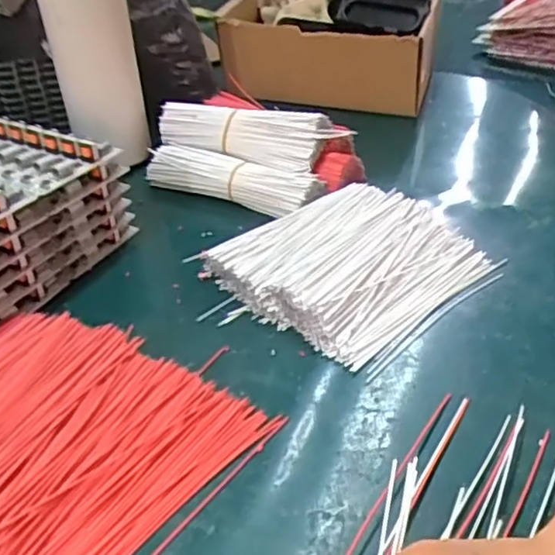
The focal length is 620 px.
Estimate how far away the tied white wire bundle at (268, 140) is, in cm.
51.4
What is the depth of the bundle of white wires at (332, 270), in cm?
42.7
